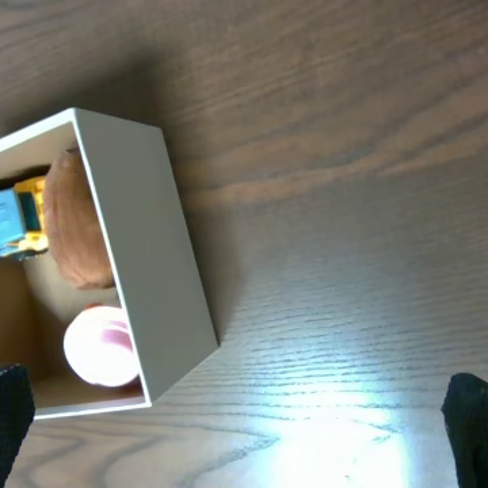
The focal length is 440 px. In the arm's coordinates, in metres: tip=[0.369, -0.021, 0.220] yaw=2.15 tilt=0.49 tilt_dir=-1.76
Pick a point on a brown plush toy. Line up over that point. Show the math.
Brown plush toy: at (77, 244)
Where the gripper would land: (354, 262)
Error right in the picture: about -0.170 m
Error up in the picture: about 0.013 m
Picture right, in the arm's axes = (cos(yaw), sin(yaw)) = (cos(2.15), sin(2.15)) = (-0.547, 0.837)
Picture up, in the arm's axes = (-sin(yaw), cos(yaw)) = (-0.837, -0.547)
Move = error right * picture right + error up * picture up = -0.170 * (-0.547, 0.837) + 0.013 * (-0.837, -0.547) = (0.082, -0.149) m
Target = tip + move = (0.369, -0.021) + (0.082, -0.149) = (0.451, -0.170) m
Distance to move = sqrt(0.082^2 + (-0.149)^2) = 0.170 m
Lined up to begin with (within 0.02 m)? 0.170 >= 0.02, so no
